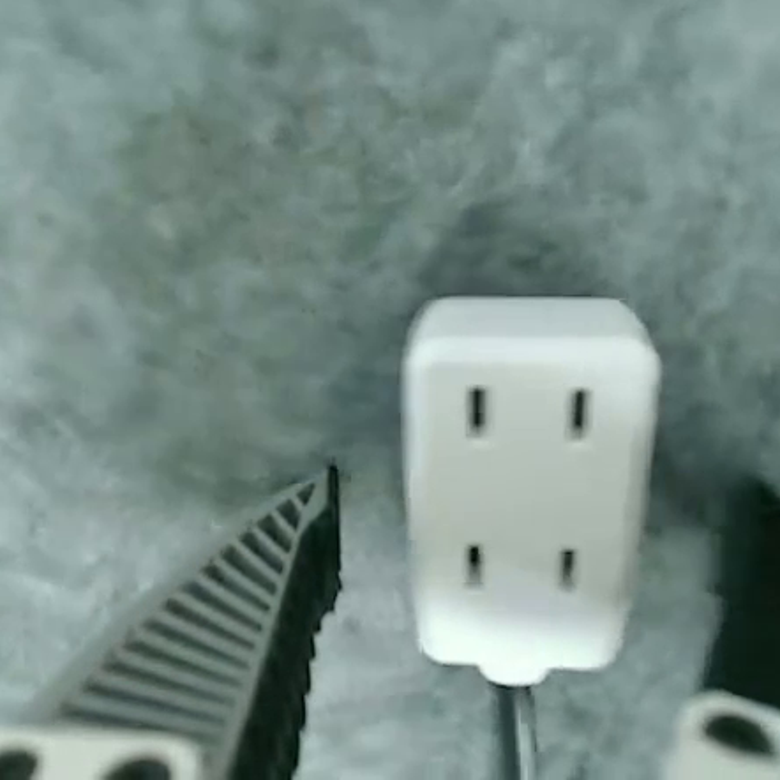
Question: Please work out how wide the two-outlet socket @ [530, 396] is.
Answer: The span of the two-outlet socket @ [530, 396] from edge to edge is 0.031 m.

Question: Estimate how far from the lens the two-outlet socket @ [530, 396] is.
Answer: The two-outlet socket @ [530, 396] sits 0.099 m from the camera.

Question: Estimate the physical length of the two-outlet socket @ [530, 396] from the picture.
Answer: Taking its longest dimension, the two-outlet socket @ [530, 396] measures about 0.052 m.

